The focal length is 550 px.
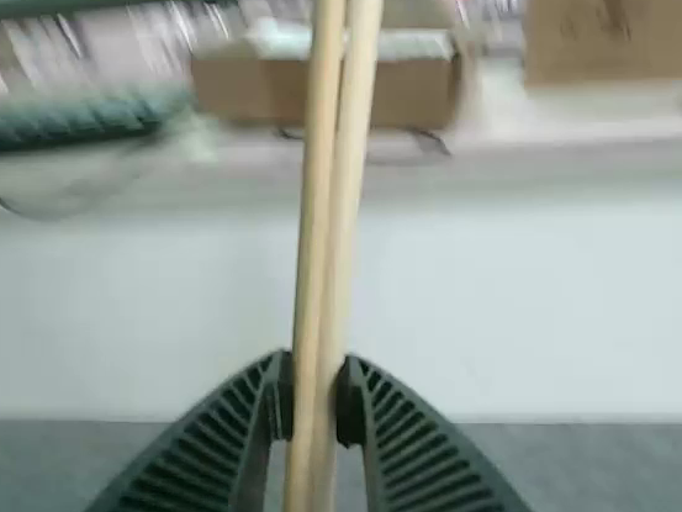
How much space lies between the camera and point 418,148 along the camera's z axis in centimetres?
36.9

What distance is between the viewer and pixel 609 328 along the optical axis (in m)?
0.466

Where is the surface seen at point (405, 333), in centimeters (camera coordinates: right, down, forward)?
(5.8, 7.0, 50.0)

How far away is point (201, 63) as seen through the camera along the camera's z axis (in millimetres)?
380

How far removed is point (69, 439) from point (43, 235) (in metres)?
0.233

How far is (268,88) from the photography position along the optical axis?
1.241 feet

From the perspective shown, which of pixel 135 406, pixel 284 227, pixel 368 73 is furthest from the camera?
pixel 135 406

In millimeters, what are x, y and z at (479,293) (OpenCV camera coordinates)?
(117, 31, 467)

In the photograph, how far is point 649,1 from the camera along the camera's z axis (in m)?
0.359

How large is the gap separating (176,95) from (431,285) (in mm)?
261

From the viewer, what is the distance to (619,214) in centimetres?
41.6

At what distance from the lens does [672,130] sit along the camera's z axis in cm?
35.2

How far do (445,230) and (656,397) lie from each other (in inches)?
9.74

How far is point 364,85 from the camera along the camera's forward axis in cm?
11.1

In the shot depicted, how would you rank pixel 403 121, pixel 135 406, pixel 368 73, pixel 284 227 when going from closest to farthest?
pixel 368 73 < pixel 403 121 < pixel 284 227 < pixel 135 406

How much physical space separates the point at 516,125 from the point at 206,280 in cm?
28.8

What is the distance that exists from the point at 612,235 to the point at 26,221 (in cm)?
48.0

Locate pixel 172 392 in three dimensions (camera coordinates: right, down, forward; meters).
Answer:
(-0.173, 0.140, 0.573)

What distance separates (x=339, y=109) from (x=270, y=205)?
0.332 m

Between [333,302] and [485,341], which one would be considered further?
[485,341]

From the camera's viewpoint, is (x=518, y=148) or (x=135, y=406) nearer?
(x=518, y=148)

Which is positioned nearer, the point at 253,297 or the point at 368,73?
the point at 368,73

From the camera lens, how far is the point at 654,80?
383mm
